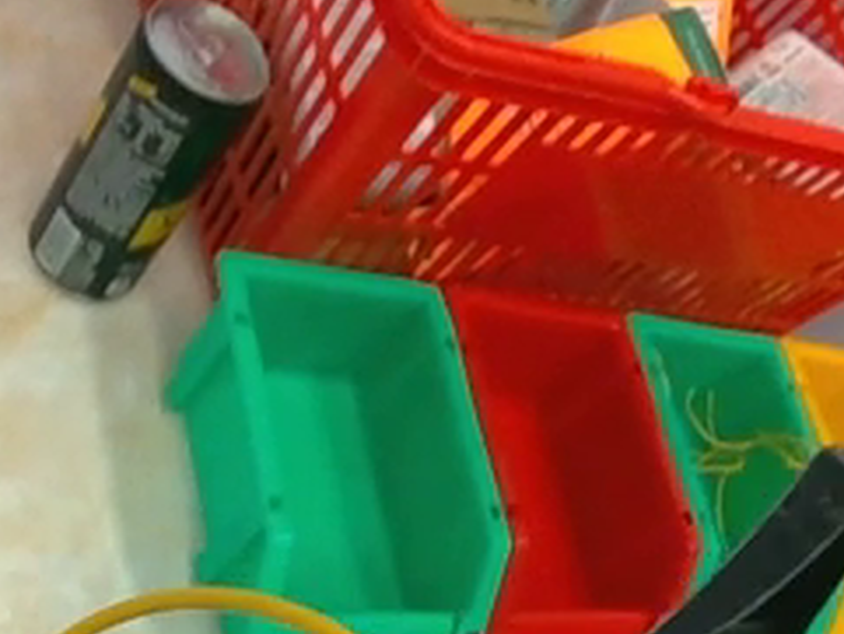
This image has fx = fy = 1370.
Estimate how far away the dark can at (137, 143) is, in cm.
55.9
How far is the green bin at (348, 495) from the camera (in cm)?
62.7
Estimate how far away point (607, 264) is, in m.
0.706
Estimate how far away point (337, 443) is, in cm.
69.1
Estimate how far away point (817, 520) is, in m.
0.316
